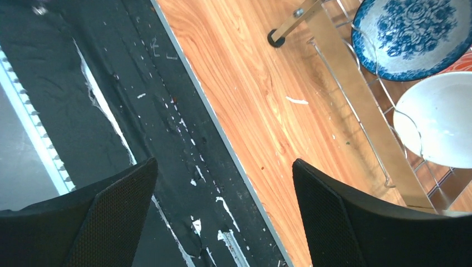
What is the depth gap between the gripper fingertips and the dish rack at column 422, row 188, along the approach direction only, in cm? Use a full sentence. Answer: The forward offset of the dish rack at column 422, row 188 from the gripper's fingertips along the approach axis is 3.7 cm.
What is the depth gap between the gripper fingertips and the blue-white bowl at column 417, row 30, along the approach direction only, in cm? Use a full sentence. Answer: The forward offset of the blue-white bowl at column 417, row 30 from the gripper's fingertips along the approach axis is 20.7 cm.
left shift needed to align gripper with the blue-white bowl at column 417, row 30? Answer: No.
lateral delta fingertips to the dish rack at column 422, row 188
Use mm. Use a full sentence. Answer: With respect to the gripper tips, the lateral displacement of the dish rack at column 422, row 188 is 207 mm to the right.
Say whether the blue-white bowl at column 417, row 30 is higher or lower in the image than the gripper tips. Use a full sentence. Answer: In the image, the blue-white bowl at column 417, row 30 appears higher than the gripper tips.
